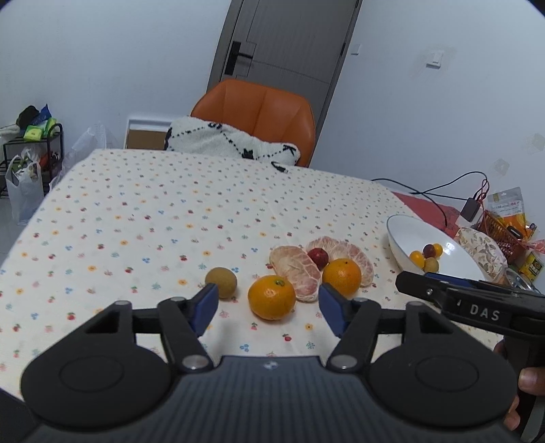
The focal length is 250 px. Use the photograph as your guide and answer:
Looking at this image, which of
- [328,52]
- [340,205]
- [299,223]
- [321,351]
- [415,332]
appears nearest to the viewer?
[415,332]

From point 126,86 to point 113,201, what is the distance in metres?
1.45

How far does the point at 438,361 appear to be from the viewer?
0.05 m

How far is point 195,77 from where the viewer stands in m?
1.34

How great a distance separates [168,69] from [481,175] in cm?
173.3

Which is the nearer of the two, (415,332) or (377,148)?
(415,332)

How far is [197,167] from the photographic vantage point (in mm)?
427

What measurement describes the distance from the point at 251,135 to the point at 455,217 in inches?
31.82

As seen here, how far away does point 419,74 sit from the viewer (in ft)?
3.08

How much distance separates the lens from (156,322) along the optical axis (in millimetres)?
88

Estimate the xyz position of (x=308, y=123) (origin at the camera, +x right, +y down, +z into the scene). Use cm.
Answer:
(14.2, -37.9, 86.6)

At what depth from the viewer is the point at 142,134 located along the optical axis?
1.35 meters

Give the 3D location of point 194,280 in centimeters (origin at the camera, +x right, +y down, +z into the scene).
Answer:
(-6.8, 4.8, 21.9)

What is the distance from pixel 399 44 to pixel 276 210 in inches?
55.18

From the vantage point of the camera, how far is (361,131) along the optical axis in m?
1.39

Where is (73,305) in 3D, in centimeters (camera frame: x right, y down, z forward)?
(-15.9, 6.3, 15.1)

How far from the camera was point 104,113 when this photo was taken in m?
1.26

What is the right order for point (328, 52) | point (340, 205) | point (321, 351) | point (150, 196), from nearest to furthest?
point (321, 351)
point (150, 196)
point (340, 205)
point (328, 52)

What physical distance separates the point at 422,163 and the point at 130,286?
3.975 ft

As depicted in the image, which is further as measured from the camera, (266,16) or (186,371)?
(266,16)

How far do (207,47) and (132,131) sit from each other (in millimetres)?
704

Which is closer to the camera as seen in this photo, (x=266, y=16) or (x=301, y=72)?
(x=266, y=16)

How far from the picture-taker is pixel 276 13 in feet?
3.92
